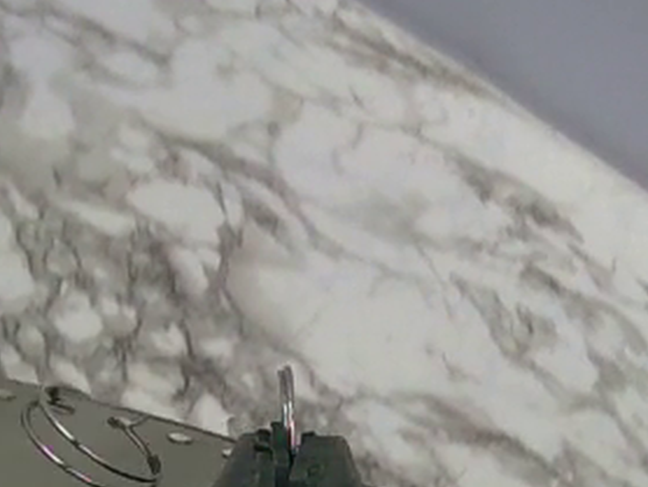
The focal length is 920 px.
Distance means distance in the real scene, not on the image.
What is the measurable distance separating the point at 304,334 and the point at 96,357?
105 mm

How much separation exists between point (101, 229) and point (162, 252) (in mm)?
35

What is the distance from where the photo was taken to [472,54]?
2.211 ft

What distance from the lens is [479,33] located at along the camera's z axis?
26.17 inches

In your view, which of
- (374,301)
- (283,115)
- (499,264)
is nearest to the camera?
(374,301)

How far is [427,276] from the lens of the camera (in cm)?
52.0

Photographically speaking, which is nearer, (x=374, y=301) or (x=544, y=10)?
(x=374, y=301)

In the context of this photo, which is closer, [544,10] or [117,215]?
[117,215]

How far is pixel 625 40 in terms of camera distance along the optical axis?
1.942 feet

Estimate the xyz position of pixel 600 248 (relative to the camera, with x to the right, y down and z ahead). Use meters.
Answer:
(0.172, 0.003, 0.567)

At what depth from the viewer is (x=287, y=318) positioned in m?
0.477

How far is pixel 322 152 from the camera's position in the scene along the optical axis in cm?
57.5

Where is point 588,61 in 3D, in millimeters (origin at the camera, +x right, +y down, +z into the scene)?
(175, -119, 616)

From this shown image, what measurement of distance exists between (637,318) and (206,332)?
0.833ft

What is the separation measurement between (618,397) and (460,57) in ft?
0.970

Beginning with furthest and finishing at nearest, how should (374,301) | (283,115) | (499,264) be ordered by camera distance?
(283,115)
(499,264)
(374,301)

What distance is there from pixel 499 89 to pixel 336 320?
0.261m

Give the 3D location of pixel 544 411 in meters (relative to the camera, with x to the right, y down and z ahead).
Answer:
(0.115, 0.087, 0.468)

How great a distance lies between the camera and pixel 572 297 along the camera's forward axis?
20.92 inches

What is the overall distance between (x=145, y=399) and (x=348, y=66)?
30.8 centimetres

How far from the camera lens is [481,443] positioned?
0.446 meters

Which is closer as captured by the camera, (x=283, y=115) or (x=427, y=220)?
(x=427, y=220)

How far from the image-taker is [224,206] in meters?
0.524
